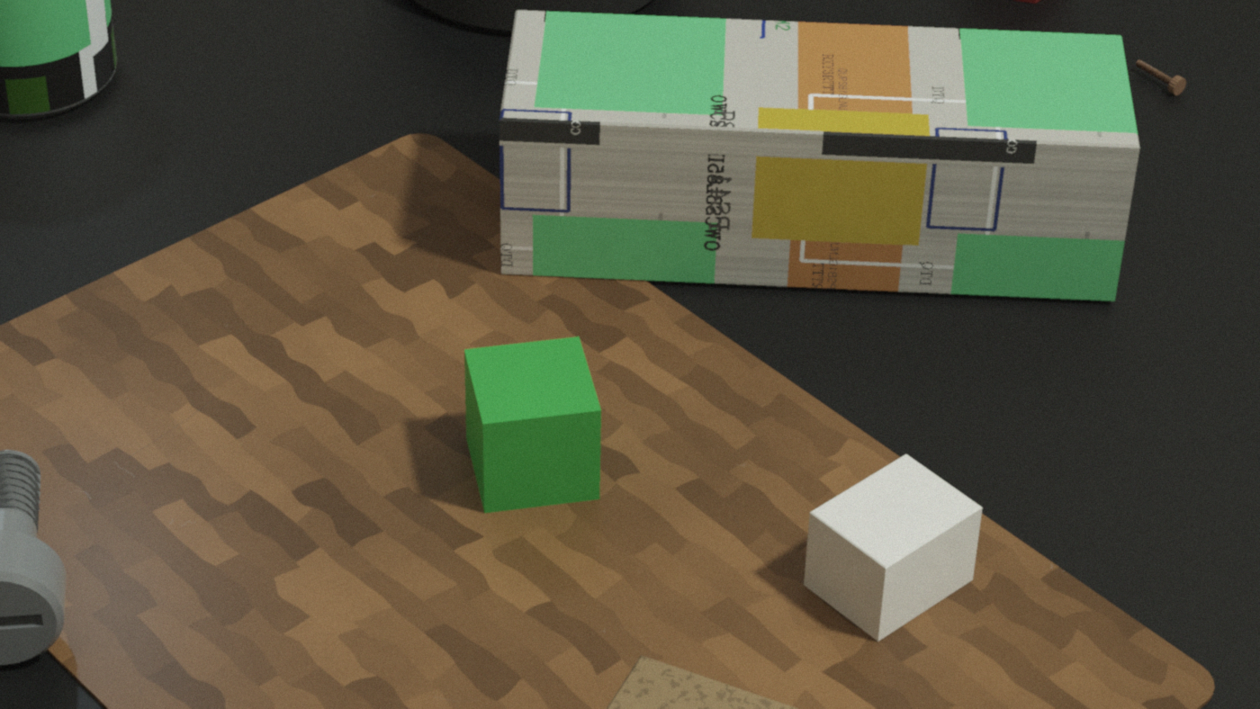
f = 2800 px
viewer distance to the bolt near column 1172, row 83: 1.072 meters.
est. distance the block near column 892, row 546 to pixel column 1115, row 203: 0.181 meters.
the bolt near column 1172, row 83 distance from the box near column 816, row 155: 0.201 meters.
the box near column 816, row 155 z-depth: 0.939 meters.
